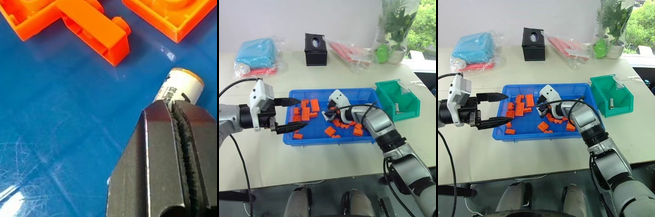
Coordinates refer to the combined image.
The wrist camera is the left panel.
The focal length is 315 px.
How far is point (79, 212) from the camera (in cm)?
11.3
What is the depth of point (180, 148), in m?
0.073
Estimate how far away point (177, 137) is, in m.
0.075
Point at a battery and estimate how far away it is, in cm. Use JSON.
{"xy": [180, 87], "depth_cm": 11.9}
